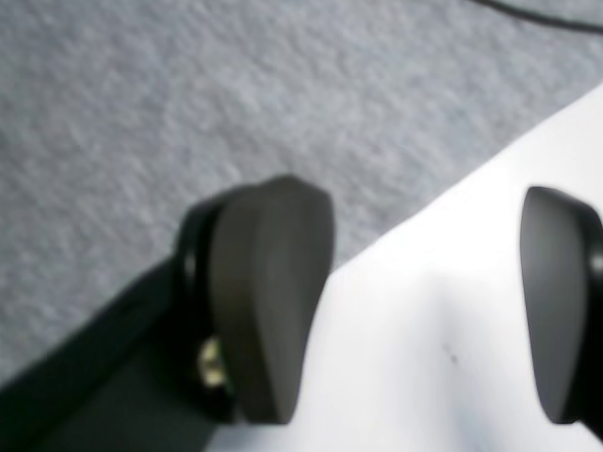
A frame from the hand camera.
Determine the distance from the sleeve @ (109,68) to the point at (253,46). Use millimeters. approximately 44 millimeters
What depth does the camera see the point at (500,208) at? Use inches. approximately 6.5 inches
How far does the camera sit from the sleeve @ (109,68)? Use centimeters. approximately 18.9 centimeters
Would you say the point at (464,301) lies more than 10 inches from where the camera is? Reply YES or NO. NO
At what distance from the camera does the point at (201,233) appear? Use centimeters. approximately 8.6 centimeters
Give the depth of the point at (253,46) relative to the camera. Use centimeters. approximately 18.6 centimeters
